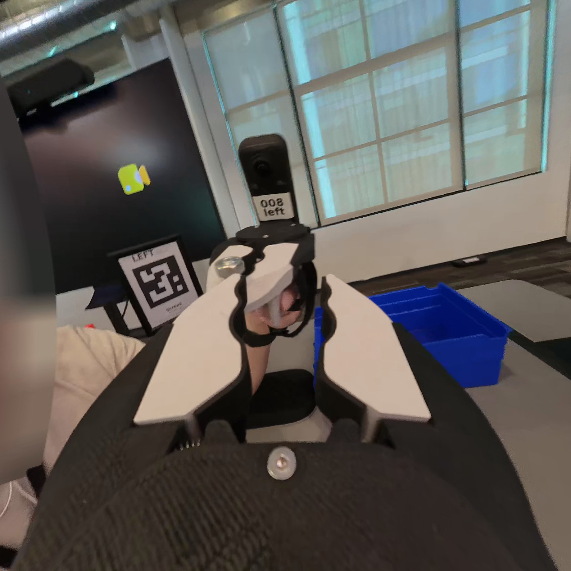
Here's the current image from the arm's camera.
what is distance of the spot at (216, 338) to the camera
A. 9 cm
B. 6 cm
A
does the camera sit more than 150 cm from the spot at (324, 257)
A. No
B. Yes
B
Compared with the spot at (141, 203), is the spot at (504, 88) farther from the camera?
A. No
B. Yes
B
Not the pixel distance, the real one: how far is the spot at (216, 338) from the spot at (141, 203)?
A. 105 cm
B. 166 cm
B
Report the point-to-point distance between the spot at (324, 257) and the spot at (233, 144).
A. 43 cm
B. 305 cm
C. 158 cm
D. 82 cm
C
The spot at (100, 50) from the spot at (183, 55), distance?
A. 94 cm
B. 136 cm
A
Estimate the camera's range to the spot at (183, 55).
A. 324 cm
B. 225 cm
B
